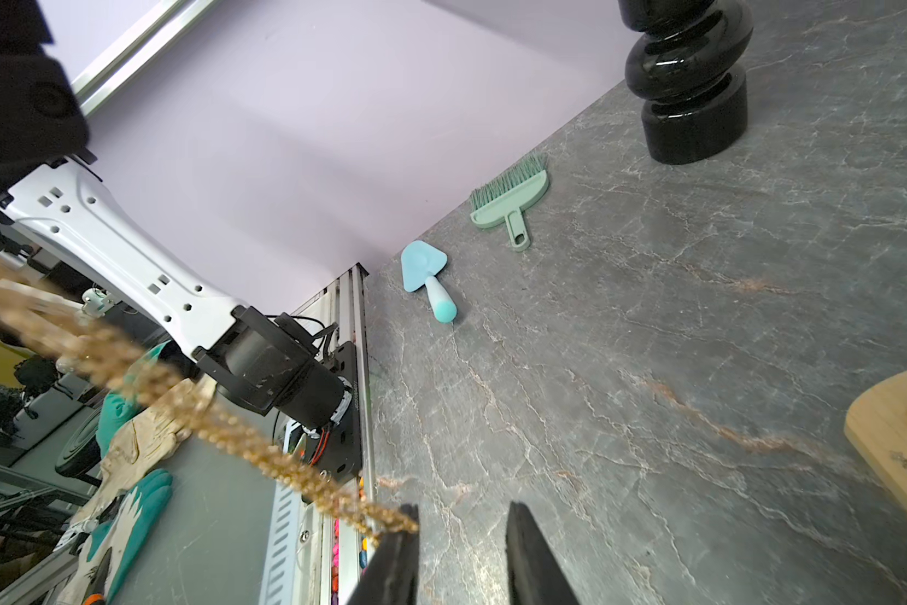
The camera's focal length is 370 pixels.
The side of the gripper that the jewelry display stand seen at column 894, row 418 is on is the right.
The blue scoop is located 45.0 cm from the end effector's fingertips.
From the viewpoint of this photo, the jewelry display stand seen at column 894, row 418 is 17.7 cm away.
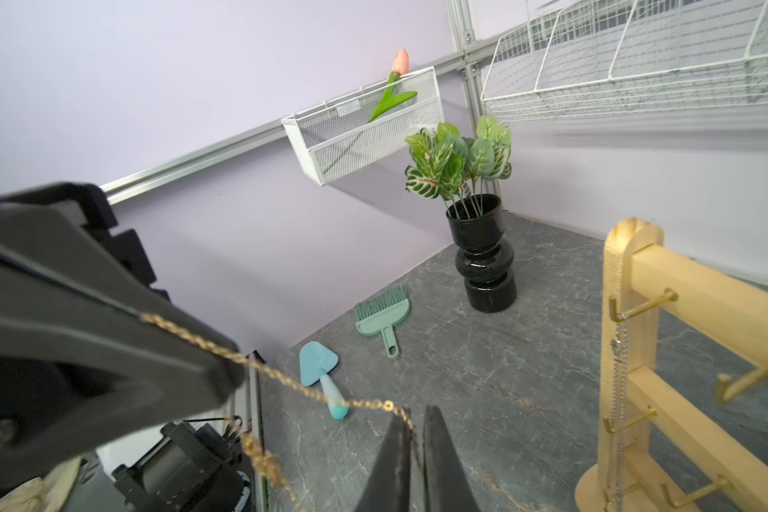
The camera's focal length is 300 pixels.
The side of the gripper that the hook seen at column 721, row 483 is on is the right.
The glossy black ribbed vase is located 41.8 cm from the end effector's fingertips.
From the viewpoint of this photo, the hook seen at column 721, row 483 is 14.7 cm away.
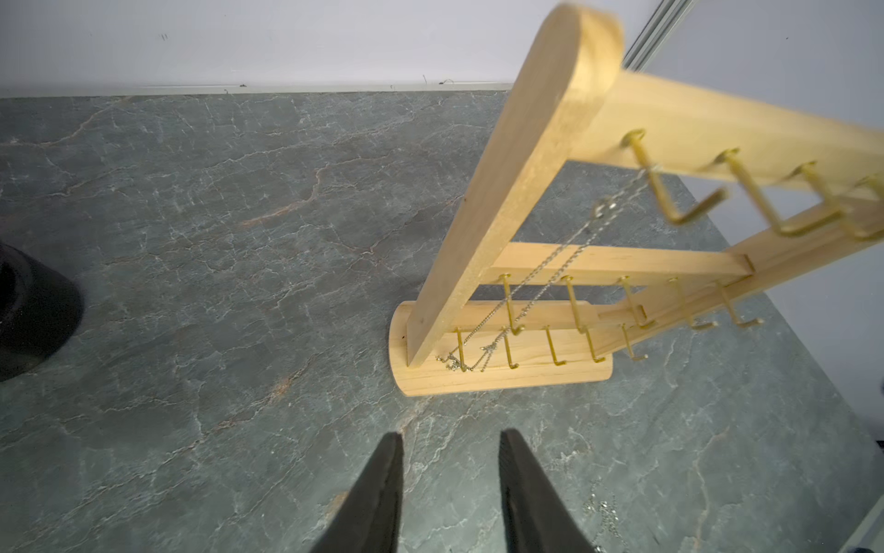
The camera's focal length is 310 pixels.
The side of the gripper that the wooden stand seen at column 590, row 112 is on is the right.
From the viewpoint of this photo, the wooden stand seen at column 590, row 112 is 7.9 cm away.
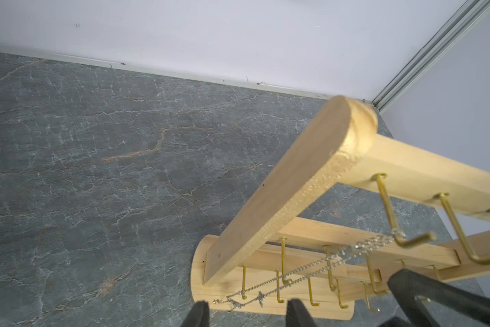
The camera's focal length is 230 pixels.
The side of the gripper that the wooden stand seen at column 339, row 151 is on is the right.
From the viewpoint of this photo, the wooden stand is 8.7 cm away.
